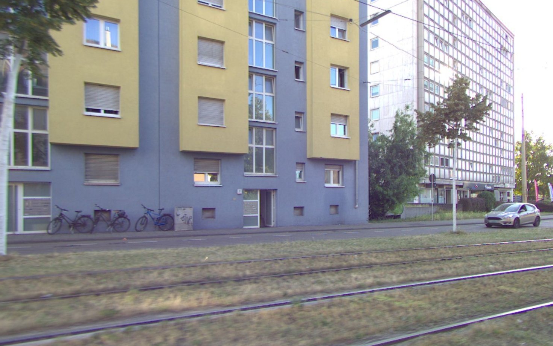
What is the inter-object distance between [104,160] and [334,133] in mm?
12332

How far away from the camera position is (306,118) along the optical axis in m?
21.3

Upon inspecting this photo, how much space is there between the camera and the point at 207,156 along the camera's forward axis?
18661mm

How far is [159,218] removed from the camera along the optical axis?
56.4 ft

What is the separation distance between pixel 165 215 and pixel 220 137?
174 inches

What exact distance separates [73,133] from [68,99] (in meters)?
1.31

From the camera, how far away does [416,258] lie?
26.5ft

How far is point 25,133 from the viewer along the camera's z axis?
15.4 metres

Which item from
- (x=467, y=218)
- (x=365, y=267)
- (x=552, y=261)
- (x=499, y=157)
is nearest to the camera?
(x=365, y=267)

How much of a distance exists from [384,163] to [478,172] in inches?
1571

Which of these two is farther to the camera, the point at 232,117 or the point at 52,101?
the point at 232,117

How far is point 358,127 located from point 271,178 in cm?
691

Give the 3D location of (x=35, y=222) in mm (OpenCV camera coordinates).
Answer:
(-9879, 1949, 15490)

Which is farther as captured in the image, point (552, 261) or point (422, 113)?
point (422, 113)

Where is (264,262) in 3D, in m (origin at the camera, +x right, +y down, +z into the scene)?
(-0.24, 1.75, 7.50)

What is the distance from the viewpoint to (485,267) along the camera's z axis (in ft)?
22.7

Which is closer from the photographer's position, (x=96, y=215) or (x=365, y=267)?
(x=365, y=267)

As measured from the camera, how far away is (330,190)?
22.0 m

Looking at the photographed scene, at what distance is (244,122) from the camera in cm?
1904

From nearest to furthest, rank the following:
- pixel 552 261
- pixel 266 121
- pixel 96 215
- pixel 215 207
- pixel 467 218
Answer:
pixel 552 261 < pixel 96 215 < pixel 215 207 < pixel 266 121 < pixel 467 218

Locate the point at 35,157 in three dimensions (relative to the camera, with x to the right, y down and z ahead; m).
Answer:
(-9.84, -0.60, 15.53)

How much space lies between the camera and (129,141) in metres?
16.4

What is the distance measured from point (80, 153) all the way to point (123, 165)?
5.71 feet
